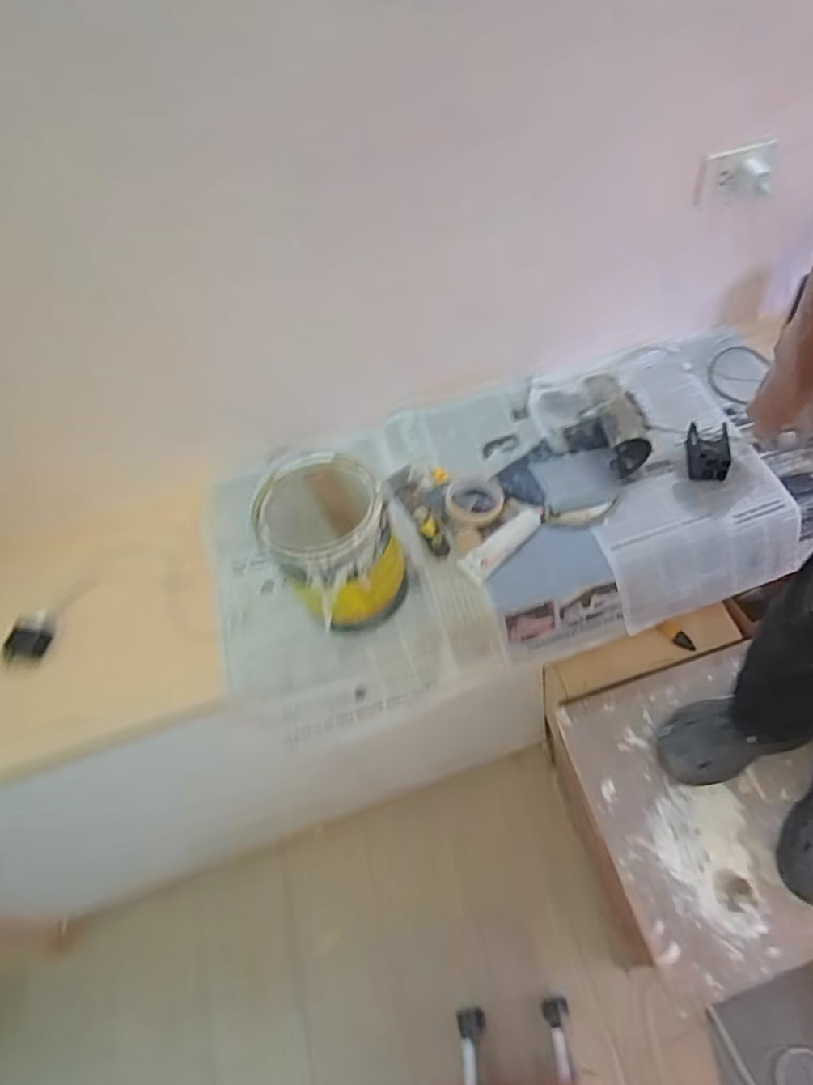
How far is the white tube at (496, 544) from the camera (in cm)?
98.4
